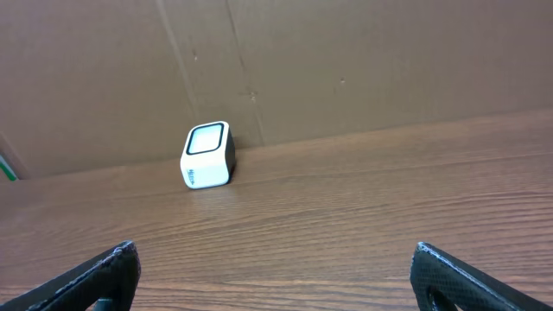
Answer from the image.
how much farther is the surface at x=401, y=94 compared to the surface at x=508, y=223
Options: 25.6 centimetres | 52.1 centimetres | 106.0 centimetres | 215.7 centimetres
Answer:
25.6 centimetres
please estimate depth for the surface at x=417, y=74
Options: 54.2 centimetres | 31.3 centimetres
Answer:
54.2 centimetres
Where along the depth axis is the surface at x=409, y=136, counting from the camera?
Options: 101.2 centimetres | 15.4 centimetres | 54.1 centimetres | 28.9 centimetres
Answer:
54.1 centimetres
